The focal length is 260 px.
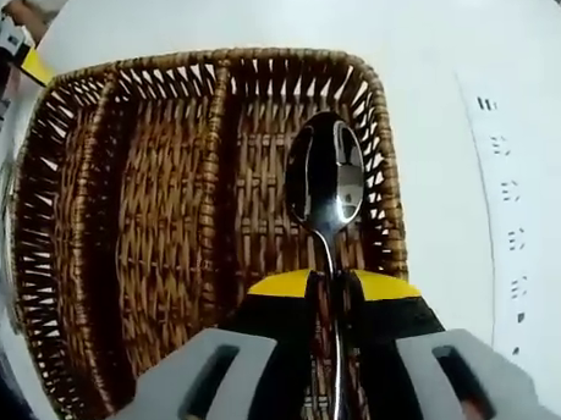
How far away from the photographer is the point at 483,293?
140mm

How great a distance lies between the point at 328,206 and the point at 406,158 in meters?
0.085

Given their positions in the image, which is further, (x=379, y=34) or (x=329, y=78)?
(x=379, y=34)

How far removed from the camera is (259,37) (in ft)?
0.596

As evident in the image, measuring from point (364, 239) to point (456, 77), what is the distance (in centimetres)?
17.8

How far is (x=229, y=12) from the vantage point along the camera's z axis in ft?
0.616

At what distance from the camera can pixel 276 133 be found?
0.152 metres

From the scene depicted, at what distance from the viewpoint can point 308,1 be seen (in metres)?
0.188

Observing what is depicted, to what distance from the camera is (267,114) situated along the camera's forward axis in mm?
154

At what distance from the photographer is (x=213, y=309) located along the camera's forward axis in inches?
4.68

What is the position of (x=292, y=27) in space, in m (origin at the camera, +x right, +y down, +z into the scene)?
(0.005, -0.154, 0.183)

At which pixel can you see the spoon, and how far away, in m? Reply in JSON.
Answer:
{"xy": [329, 182], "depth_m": 0.114}

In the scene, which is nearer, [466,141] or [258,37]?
[466,141]

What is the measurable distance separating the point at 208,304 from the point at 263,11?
23.5cm

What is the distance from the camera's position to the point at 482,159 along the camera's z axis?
0.156 meters

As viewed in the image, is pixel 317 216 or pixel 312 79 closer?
pixel 317 216

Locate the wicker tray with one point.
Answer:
(105, 231)

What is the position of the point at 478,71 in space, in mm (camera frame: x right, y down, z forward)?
(192, -131, 173)

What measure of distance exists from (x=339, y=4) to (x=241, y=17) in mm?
96
